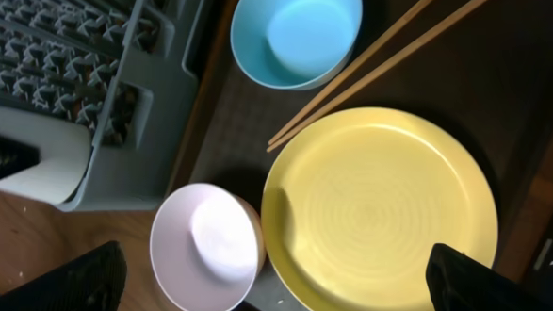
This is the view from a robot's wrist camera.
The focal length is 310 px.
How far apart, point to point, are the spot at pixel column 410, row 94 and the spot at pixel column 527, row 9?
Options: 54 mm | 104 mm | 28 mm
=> 104 mm
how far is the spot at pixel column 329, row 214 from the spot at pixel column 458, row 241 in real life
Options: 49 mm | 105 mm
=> 105 mm
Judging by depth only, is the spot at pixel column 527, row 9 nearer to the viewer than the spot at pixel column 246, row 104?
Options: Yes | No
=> Yes
